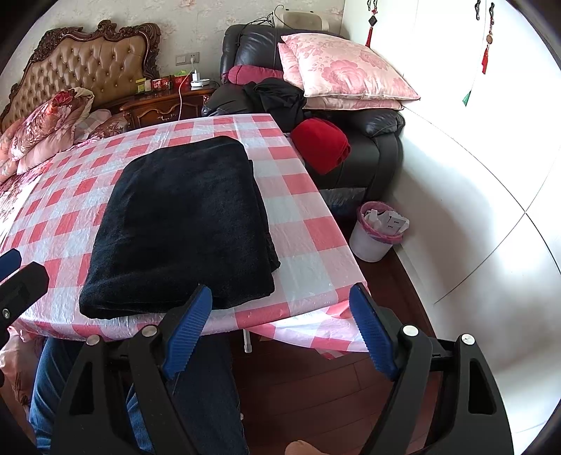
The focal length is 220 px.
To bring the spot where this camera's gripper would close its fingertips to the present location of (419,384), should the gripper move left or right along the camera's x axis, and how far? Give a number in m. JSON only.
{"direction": "right", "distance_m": 0.039}

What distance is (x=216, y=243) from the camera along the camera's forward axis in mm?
200

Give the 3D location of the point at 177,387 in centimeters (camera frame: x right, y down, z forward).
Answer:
(-13.4, 19.6, 19.8)

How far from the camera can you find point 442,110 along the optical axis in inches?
23.65

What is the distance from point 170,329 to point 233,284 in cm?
10.5

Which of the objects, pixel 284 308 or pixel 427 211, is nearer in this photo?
pixel 284 308

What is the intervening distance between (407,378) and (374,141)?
997mm

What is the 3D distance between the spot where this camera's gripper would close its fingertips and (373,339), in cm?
6.3

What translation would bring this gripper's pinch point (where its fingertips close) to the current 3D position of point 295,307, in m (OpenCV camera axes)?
(0.011, 0.043, 0.090)

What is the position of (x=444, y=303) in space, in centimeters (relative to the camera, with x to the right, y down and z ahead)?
(70.1, 30.9, 71.1)

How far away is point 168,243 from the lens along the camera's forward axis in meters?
0.194

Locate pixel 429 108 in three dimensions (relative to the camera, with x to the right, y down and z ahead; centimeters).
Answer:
(63.5, -54.1, 66.6)

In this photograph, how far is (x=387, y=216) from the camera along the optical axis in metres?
0.845

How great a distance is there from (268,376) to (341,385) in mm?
279

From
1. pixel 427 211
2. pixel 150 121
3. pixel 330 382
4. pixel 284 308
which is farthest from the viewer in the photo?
pixel 150 121

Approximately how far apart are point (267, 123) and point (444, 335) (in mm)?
1089

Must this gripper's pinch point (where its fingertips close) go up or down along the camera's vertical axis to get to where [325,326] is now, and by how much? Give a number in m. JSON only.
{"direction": "down", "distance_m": 0.084}

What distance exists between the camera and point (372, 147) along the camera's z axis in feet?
2.744

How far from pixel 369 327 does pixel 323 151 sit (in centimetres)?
71.9

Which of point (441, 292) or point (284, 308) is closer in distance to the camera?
point (284, 308)

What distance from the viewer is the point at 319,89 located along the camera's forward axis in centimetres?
69.3

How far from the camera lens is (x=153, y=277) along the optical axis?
165mm

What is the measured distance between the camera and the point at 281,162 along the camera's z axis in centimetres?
40.6

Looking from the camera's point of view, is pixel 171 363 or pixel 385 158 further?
pixel 385 158

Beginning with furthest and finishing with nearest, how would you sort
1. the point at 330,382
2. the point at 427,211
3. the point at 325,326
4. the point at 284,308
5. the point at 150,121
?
the point at 150,121 > the point at 427,211 > the point at 330,382 > the point at 325,326 > the point at 284,308

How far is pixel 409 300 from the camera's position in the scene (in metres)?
0.890

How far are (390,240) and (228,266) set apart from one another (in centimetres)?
84.3
